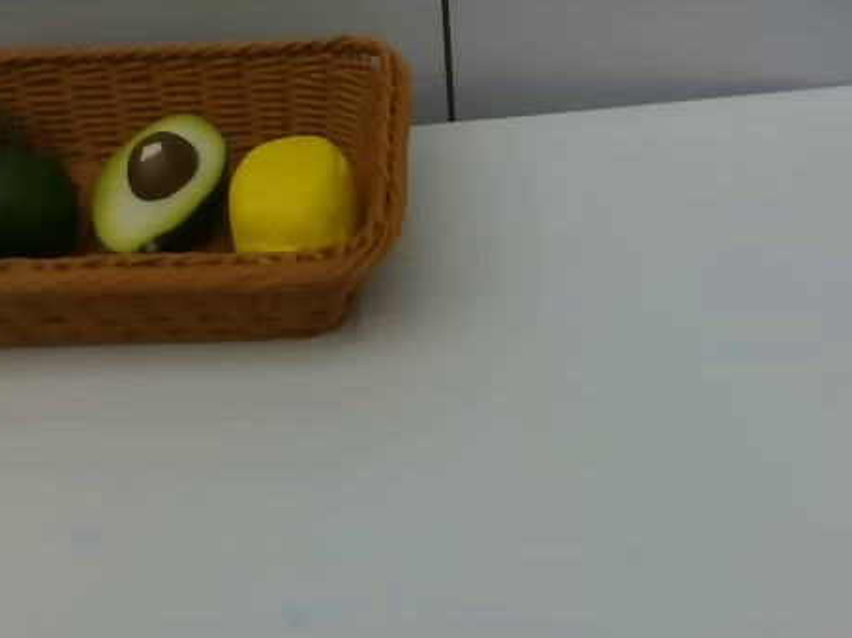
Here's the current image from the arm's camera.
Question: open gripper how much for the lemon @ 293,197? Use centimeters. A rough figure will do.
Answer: 6 cm

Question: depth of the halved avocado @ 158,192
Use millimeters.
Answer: 536 mm

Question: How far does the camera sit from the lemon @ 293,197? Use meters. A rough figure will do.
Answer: 0.51 m

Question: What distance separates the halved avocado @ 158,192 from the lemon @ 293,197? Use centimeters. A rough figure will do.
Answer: 7 cm

